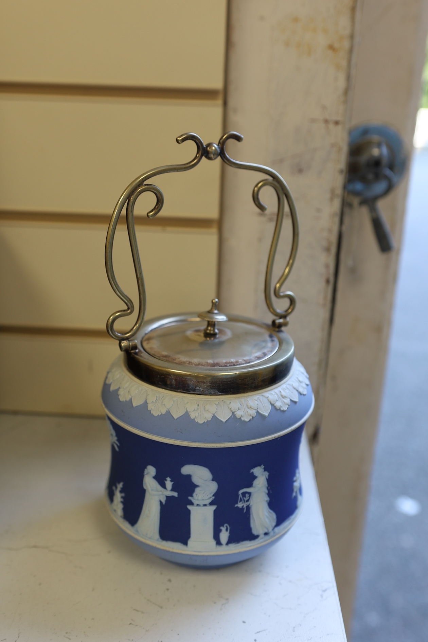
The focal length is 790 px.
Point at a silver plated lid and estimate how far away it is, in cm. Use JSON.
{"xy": [211, 356], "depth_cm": 49.8}
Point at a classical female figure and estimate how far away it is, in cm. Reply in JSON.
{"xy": [151, 505], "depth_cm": 50.0}
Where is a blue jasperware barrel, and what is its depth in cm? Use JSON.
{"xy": [206, 440], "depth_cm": 47.3}
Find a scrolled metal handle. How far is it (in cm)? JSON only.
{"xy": [155, 210], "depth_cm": 49.7}
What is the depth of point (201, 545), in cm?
49.8
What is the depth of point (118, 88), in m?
0.631
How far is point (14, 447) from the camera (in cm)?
65.9
